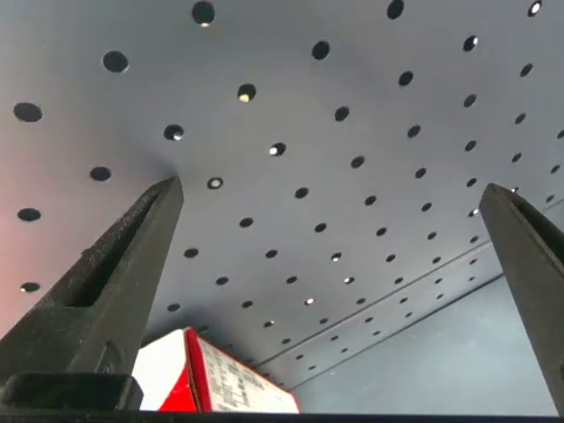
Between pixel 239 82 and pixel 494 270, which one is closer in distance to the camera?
pixel 239 82

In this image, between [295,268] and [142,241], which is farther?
[295,268]

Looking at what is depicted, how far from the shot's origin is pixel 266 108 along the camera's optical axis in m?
0.119

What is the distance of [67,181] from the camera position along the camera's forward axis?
114 millimetres

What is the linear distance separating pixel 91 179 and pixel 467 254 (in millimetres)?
203

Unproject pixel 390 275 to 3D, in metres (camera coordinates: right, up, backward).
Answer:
(0.061, -0.036, -0.212)

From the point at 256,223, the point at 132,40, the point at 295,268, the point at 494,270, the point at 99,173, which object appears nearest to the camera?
the point at 132,40

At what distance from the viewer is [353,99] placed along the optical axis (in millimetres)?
128

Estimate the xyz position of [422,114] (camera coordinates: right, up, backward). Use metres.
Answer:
(0.053, 0.036, -0.142)

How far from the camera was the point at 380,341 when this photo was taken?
266mm

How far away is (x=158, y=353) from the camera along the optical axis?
0.531 feet

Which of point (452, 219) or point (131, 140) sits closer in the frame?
point (131, 140)

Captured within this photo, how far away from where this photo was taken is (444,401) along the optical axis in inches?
9.09

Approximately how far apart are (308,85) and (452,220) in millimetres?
120

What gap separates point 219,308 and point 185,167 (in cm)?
8.3

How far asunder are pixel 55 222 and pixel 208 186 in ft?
0.158

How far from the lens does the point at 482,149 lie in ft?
0.547

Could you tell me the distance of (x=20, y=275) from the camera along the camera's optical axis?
13.2 centimetres

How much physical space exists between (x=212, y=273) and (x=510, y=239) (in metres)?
0.112

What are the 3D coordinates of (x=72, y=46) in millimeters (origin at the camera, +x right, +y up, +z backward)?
(-48, 38, -91)

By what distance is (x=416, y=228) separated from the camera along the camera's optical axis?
19.1 cm

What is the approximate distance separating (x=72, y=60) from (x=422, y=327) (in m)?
0.252

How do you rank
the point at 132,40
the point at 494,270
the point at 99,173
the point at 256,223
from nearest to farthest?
the point at 132,40 < the point at 99,173 < the point at 256,223 < the point at 494,270
